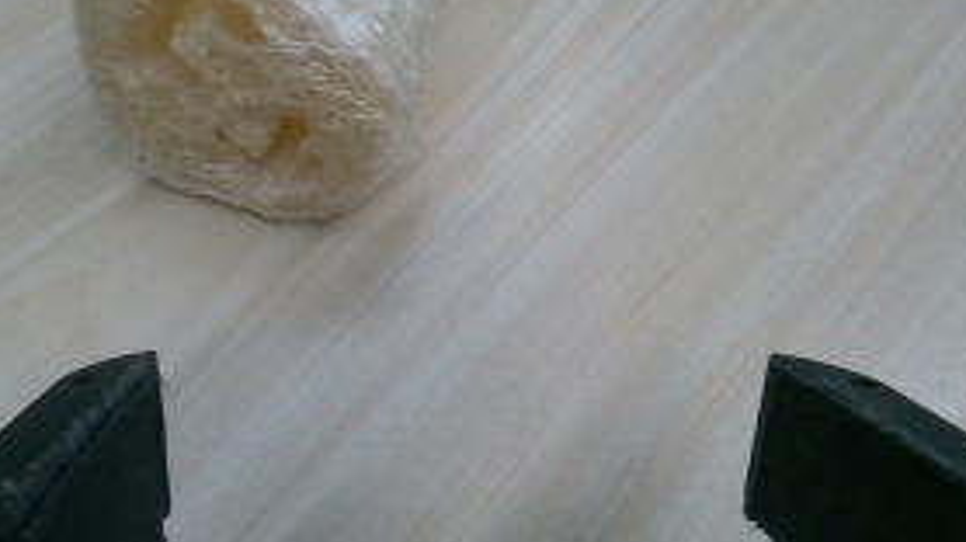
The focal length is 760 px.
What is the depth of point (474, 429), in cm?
13.9
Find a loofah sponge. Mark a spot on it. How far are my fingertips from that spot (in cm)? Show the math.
Where the fingertips would meet: at (457, 398), depth ≈ 11.4 cm
Loofah sponge: at (255, 29), depth ≈ 11.7 cm
Ahead = object depth − fingertip depth = 11.7 − 11.4 = 0.3 cm
Right of the fingertips ≈ -3.1 cm
Down from the fingertips ≈ -5.7 cm
Distance = √(ahead² + right² + down²) = √(0.3² + (-3.1)² + (-5.7)²) = 6.5 cm
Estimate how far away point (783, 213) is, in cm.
16.0
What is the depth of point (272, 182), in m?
0.148
